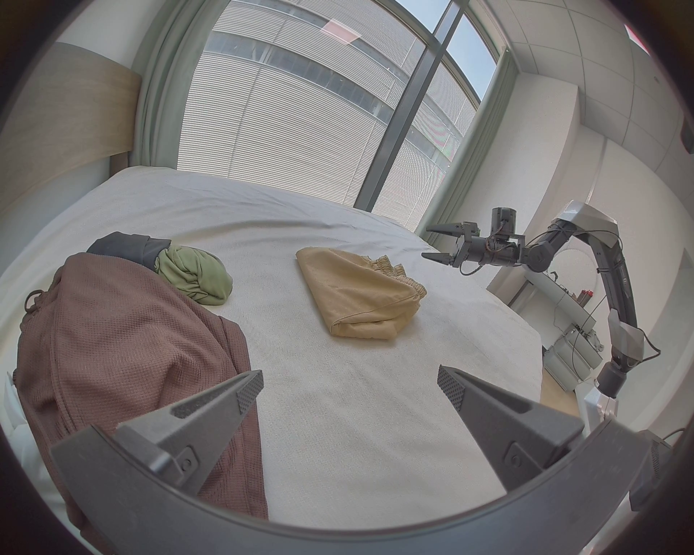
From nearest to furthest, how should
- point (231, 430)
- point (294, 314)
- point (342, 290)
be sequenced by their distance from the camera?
point (231, 430) < point (294, 314) < point (342, 290)

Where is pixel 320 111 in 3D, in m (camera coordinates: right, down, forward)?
(-0.174, -1.083, 0.960)

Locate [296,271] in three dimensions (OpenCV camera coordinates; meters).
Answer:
(-0.106, -0.014, 0.387)

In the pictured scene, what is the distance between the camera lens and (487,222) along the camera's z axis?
5.317ft

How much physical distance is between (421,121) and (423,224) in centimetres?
96.9

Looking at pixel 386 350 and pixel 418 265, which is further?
pixel 418 265

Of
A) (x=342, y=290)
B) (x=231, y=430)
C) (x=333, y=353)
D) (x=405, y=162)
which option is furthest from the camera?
(x=405, y=162)

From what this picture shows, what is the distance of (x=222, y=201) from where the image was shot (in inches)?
21.20

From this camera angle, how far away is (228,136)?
799 millimetres

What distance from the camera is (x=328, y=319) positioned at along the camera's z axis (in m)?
0.291

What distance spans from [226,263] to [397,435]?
38.6 centimetres

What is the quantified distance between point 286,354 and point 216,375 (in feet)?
0.316

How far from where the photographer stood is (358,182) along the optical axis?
1.437 metres

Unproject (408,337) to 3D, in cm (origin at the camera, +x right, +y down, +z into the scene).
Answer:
(12.3, 11.9, 35.4)

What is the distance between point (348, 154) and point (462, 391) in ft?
5.031

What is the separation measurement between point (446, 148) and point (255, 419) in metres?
2.205

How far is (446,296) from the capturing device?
0.589m

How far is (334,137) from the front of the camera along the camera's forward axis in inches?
43.86

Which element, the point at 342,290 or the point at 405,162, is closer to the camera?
the point at 342,290

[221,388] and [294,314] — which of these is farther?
[294,314]

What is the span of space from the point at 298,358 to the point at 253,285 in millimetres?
152

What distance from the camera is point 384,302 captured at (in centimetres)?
34.5

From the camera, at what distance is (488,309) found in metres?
0.681
